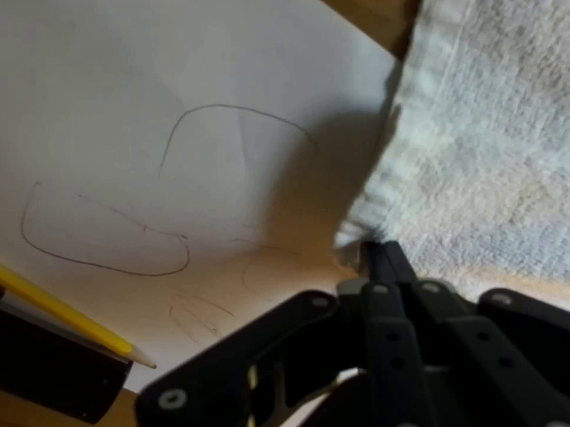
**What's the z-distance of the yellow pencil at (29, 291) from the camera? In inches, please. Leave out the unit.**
8.2

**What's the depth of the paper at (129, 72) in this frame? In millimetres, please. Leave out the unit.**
164

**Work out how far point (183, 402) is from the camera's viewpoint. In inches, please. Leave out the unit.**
3.4

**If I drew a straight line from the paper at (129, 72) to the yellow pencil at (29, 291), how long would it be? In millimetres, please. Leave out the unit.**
117

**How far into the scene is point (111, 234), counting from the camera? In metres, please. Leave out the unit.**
0.198

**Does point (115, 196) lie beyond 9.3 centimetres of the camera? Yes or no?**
Yes

